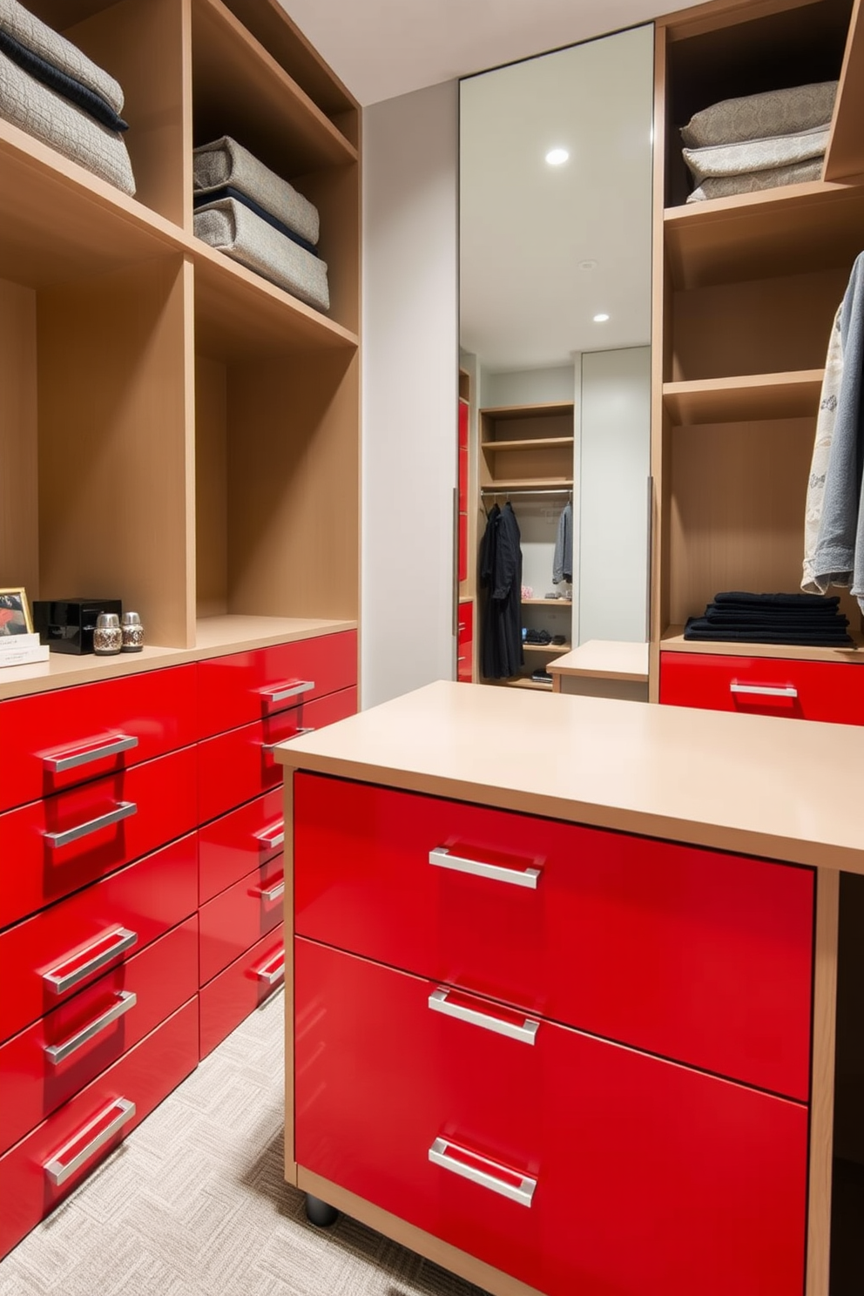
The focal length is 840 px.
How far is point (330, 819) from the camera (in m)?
1.208
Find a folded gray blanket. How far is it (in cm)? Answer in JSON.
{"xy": [762, 116], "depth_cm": 177.2}
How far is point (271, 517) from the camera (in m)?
2.343
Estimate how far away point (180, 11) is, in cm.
158.7
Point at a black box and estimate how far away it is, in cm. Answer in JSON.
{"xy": [70, 622], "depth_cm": 161.7}
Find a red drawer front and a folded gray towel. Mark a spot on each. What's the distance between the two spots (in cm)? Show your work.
Red drawer front: pixel (574, 926), depth ≈ 105.8 cm
Folded gray towel: pixel (263, 250), depth ≈ 185.1 cm
Offset in the image plane ≈ 134.7 cm
Depth offset = 185.1 - 105.8 = 79.3 cm
Straight-line distance = √(offset in the image plane² + depth offset²) = √(134.7² + 79.3²) = 156.3 cm
